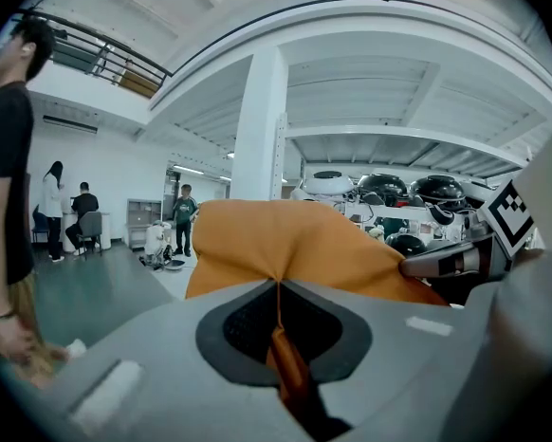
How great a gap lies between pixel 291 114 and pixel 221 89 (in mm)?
1151

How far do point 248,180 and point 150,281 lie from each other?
2016 mm

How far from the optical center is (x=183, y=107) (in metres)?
1.41

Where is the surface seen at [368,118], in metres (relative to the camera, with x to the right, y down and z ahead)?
(1.415, -1.538, 1.629)

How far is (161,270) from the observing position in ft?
7.02

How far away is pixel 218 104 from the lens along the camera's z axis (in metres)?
1.63

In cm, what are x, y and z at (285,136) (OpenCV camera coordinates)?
(6.0, -49.8, 75.4)

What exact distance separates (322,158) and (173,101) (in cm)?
197.4

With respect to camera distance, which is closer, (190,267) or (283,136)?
(283,136)

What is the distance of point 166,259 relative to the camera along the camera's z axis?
2.39 metres

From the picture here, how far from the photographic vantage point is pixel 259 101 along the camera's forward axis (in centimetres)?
70.4

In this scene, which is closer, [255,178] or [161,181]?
[255,178]

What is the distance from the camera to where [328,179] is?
751 mm

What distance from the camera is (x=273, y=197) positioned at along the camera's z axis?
2.632 feet

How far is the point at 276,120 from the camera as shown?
77.2 centimetres

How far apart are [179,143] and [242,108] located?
11.136 feet

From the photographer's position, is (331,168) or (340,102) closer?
(331,168)
